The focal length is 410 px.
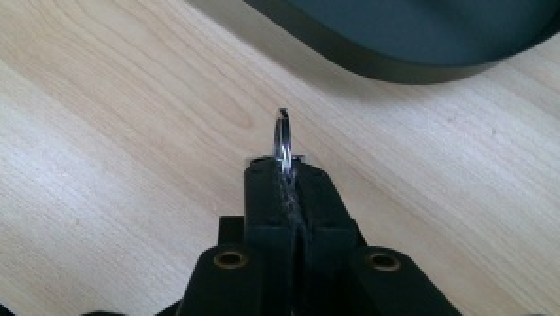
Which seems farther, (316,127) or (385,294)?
(316,127)

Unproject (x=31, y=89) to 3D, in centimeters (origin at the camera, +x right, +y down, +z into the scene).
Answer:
(-11.7, -3.2, 18.6)

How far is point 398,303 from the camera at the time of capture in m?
0.06

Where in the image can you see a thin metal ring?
[280,135]

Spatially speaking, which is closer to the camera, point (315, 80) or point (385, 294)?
point (385, 294)

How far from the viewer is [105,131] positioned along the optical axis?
0.611ft

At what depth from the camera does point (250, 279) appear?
0.223 ft

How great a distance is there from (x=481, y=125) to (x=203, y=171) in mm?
127

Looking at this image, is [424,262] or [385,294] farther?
[424,262]

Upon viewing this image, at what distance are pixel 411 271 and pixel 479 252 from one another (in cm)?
13.5

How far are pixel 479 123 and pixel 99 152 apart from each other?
17.4cm

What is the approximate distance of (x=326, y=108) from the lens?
191 millimetres

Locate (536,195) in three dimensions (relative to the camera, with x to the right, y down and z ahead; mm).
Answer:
(114, 17, 191)

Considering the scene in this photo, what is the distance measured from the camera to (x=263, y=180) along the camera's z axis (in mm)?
101

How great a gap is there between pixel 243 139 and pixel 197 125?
2.2 centimetres

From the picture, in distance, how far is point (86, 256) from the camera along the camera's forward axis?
7.14 inches

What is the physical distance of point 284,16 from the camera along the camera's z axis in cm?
17.8

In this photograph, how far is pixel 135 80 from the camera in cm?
18.8
